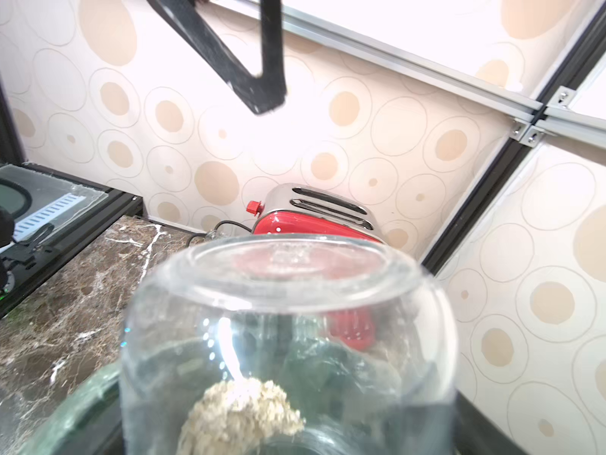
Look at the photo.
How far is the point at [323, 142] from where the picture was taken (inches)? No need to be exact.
21 in
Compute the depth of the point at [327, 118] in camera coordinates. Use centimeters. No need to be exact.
50 cm
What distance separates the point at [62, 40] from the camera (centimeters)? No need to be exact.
45 cm
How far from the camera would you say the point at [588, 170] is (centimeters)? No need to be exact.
39 cm
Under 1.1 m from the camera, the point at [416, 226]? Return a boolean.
true
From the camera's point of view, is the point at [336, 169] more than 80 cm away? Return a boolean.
false
